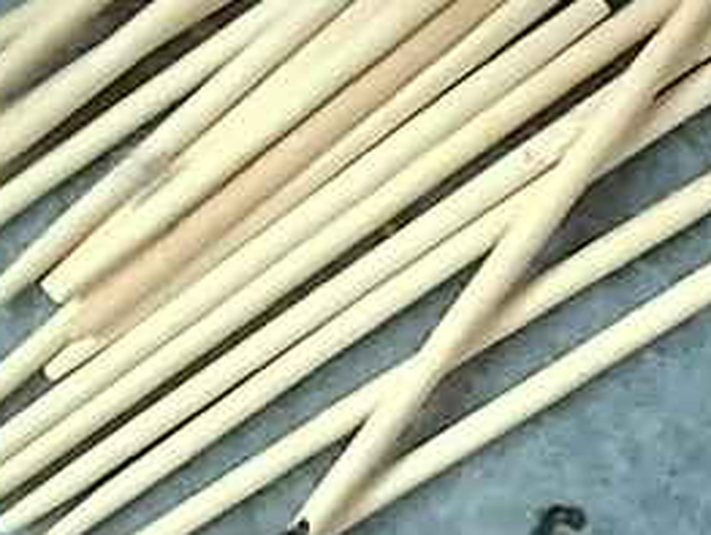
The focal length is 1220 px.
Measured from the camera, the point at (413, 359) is twenty-one centimetres away.
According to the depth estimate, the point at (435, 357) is twenty-one centimetres from the camera.
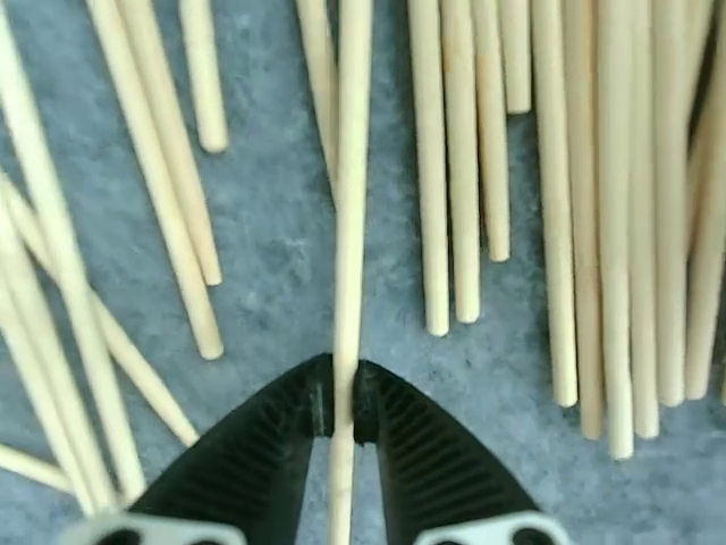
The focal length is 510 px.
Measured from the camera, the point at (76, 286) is twelve centimetres away.
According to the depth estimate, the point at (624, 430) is thirteen centimetres from the camera.
